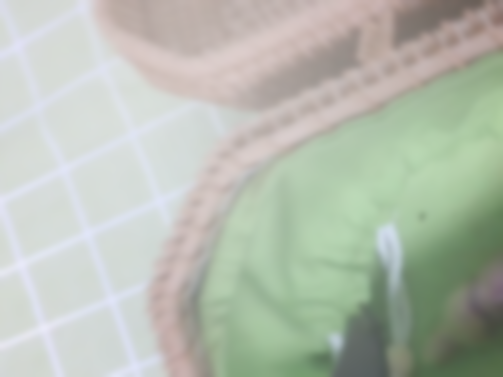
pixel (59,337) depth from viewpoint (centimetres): 34.4
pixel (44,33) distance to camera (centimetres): 36.1
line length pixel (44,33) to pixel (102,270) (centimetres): 13.8
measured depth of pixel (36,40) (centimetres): 36.3
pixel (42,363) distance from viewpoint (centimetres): 34.6
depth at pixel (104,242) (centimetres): 33.3
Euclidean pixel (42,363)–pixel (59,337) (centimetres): 1.8
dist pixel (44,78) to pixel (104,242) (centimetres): 10.0
